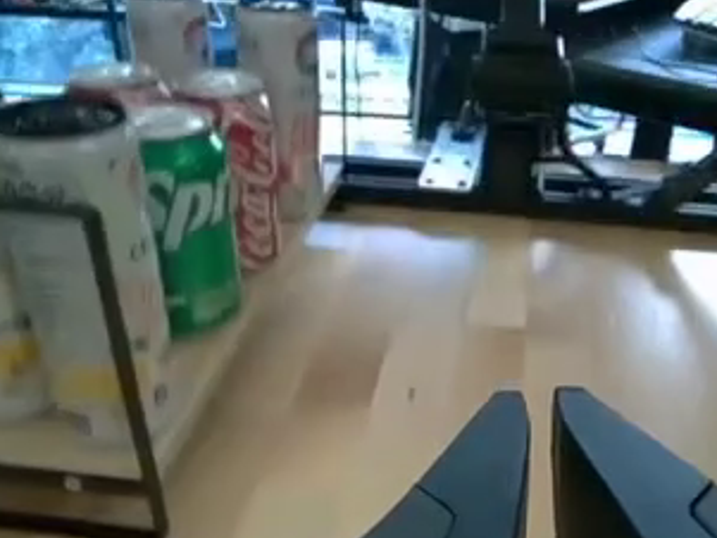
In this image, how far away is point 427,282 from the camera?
1.995ft

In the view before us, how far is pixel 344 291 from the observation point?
599mm

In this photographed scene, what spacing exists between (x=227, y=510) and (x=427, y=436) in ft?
0.39

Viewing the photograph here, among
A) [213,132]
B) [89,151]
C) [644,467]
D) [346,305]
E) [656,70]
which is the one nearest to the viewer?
[644,467]

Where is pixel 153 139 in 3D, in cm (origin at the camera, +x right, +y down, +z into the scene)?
(-10.1, -6.5, 40.5)

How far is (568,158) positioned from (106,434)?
1.559ft

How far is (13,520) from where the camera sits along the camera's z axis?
403 mm

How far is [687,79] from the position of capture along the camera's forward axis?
0.89 metres

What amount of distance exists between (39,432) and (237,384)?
0.13 m

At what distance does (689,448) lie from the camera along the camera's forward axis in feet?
1.42

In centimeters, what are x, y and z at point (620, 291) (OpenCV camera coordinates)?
(20.9, 1.8, 59.2)

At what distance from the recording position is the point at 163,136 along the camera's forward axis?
408mm

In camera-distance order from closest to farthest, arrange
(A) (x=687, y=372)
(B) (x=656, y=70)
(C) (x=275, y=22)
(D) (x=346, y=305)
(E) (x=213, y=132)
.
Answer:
(E) (x=213, y=132) → (A) (x=687, y=372) → (C) (x=275, y=22) → (D) (x=346, y=305) → (B) (x=656, y=70)

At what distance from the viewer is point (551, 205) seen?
70.2cm

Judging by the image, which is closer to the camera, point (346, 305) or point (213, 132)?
point (213, 132)

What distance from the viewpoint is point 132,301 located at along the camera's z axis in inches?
13.72

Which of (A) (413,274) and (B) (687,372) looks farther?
(A) (413,274)

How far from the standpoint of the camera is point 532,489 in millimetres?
89

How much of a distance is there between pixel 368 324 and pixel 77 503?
0.751 feet

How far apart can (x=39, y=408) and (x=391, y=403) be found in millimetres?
194

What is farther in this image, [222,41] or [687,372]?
[222,41]

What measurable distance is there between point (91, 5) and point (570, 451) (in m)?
2.14

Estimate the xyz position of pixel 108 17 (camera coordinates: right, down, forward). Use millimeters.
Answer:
(-611, -622, 2012)
